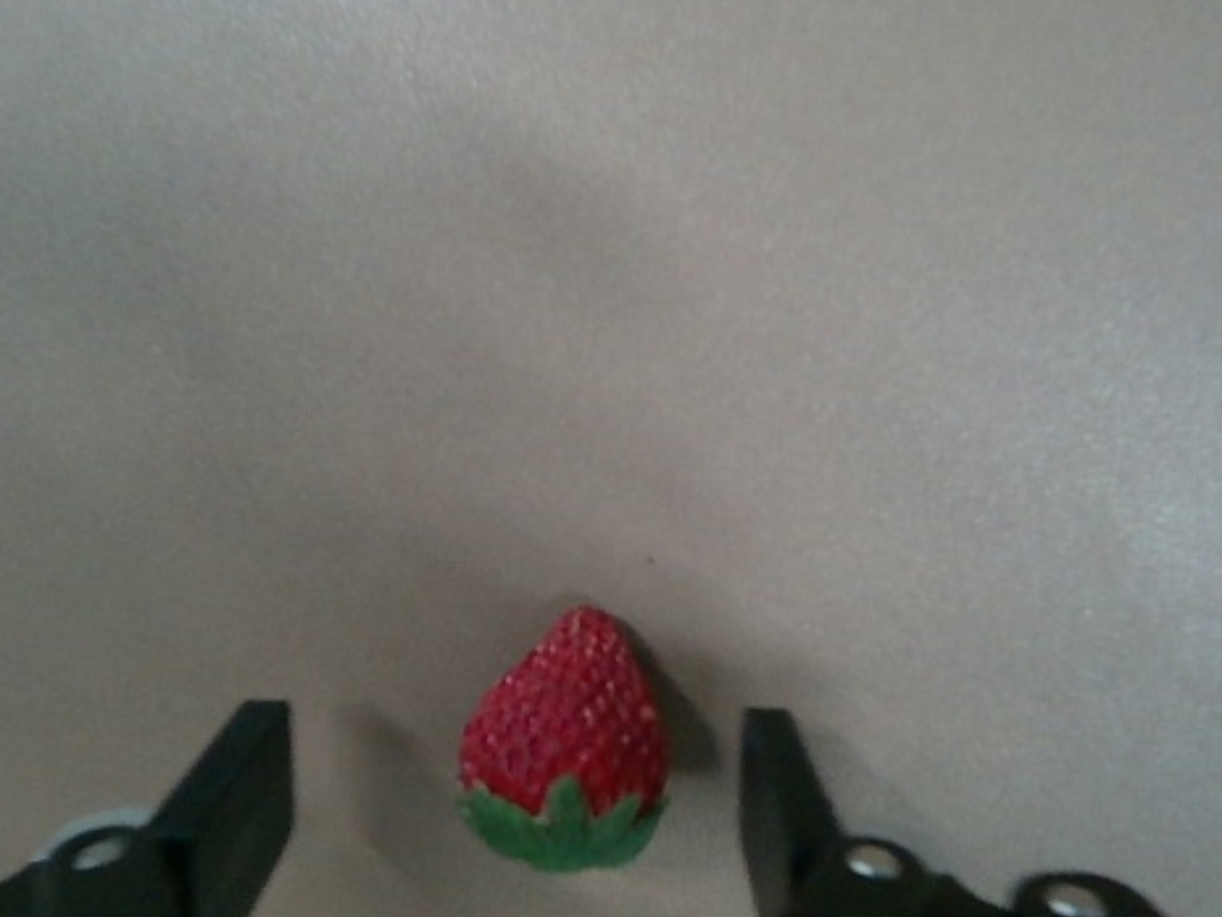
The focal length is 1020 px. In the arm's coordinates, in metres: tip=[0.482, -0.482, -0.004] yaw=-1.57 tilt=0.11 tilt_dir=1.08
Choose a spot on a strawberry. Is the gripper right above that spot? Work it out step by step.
Strawberry: pixel (562, 744)
Where the gripper would land: (515, 784)
Offset right in the picture ≈ 0.011 m
Offset up in the picture ≈ 0.015 m
Picture right, in the arm's axes = (cos(yaw), sin(yaw)) = (cos(-1.57), sin(-1.57)) = (0.001, -1.000)
Picture up, in the arm's axes = (-sin(yaw), cos(yaw)) = (1.000, 0.001)
Move = offset right * picture right + offset up * picture up = 0.011 * (0.001, -1.000) + 0.015 * (1.000, 0.001) = (0.015, -0.011) m
Target = tip + move = (0.482, -0.482) + (0.015, -0.011) = (0.497, -0.493) m
Length of the move = sqrt(0.015^2 + (-0.011)^2) = 0.019 m
Lined up (within 0.02 m)? 0.019 < 0.02, so yes
